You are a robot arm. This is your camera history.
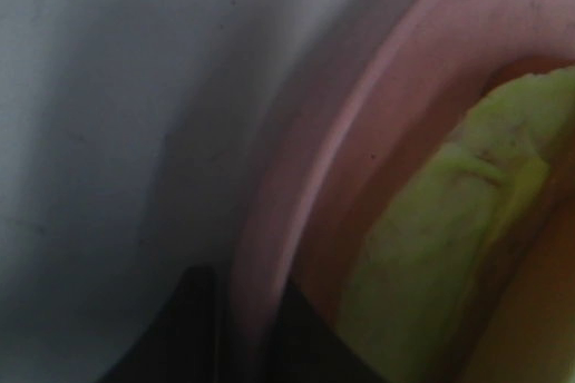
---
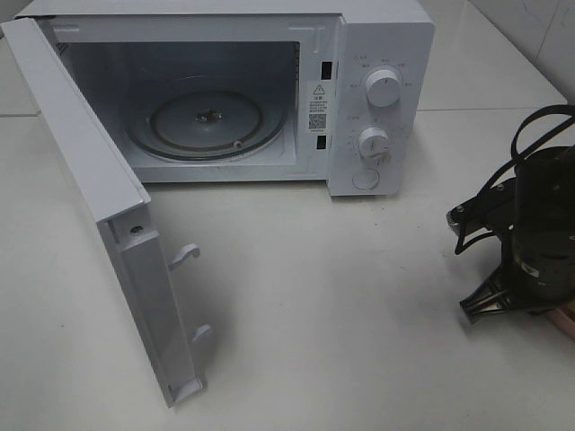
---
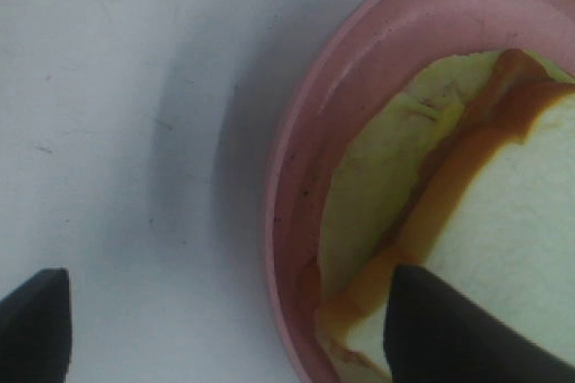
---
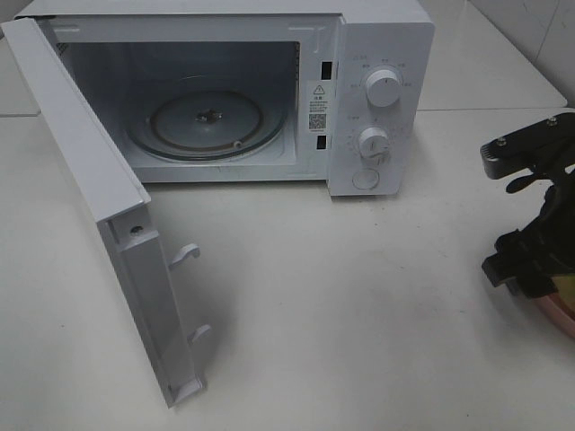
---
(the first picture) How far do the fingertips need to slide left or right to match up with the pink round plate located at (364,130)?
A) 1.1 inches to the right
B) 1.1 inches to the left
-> A
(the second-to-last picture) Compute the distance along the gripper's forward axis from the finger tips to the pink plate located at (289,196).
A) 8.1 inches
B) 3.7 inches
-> B
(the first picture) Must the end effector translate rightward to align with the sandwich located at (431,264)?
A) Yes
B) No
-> A
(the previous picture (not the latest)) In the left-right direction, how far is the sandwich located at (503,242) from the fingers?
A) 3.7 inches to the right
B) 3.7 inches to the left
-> A
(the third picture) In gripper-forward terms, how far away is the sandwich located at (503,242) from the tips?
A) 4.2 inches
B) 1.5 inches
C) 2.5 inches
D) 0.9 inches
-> C
